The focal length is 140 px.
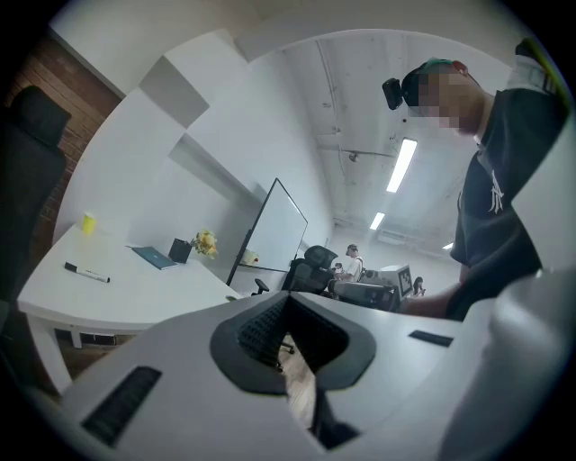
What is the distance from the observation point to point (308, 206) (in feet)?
9.030

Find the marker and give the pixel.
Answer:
(86, 273)

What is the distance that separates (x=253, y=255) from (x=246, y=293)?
103.7cm

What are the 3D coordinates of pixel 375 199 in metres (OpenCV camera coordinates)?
(2.587, -0.823, 3.539)

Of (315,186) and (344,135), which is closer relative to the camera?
(344,135)

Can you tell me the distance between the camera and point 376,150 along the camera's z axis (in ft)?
6.837

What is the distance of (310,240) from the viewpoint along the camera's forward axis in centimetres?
351.9

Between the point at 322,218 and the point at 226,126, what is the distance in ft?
11.372

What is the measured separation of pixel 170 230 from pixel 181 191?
29.6 cm

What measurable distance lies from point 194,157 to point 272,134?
0.850 metres

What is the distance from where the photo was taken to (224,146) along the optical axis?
88.5 centimetres

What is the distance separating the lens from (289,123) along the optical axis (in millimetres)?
1499

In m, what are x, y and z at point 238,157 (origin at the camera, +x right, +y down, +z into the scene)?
(-0.415, -0.590, 1.026)

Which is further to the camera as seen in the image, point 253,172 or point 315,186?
point 315,186

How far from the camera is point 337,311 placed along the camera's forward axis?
0.232 feet

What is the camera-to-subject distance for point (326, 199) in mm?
3885

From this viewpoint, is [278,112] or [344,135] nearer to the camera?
[278,112]

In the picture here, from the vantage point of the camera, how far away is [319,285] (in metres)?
1.204
